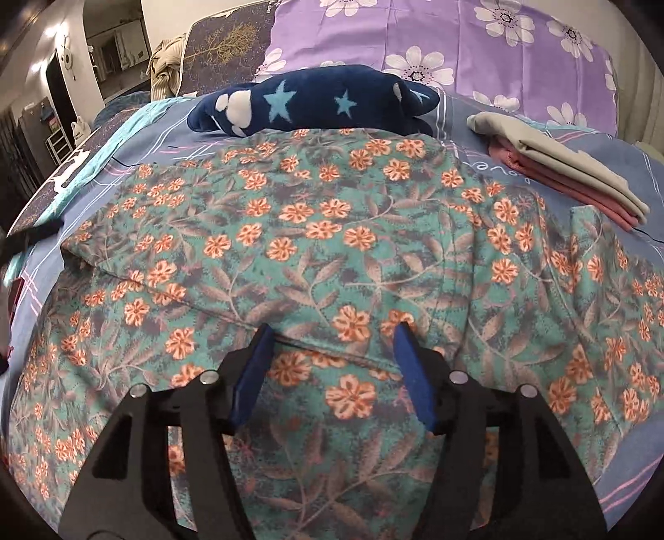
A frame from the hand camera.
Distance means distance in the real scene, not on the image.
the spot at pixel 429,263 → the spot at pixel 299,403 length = 98 mm.
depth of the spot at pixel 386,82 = 201 mm.
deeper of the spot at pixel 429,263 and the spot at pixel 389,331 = The spot at pixel 429,263.
